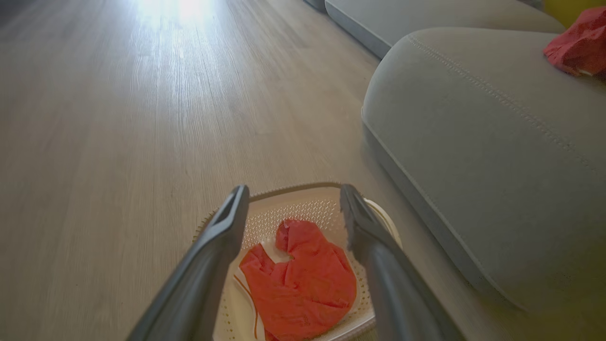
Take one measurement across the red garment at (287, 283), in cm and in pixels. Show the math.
Real size ≈ 18.2 cm
Endpoints: (253, 300), (346, 257)
Apparent size = √((346 − 253)² + (300 − 257)²) = 102 px
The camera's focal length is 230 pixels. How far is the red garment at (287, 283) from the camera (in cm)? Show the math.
Distance = focal length × real size / apparent size = 230 × 18.2 / 102 = 41.0 cm
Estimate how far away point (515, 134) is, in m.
0.318
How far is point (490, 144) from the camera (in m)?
0.345
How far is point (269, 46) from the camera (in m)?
1.160
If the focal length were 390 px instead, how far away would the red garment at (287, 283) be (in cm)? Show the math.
Distance = focal length × real size / apparent size = 390 × 18.2 / 102 = 69.6 cm
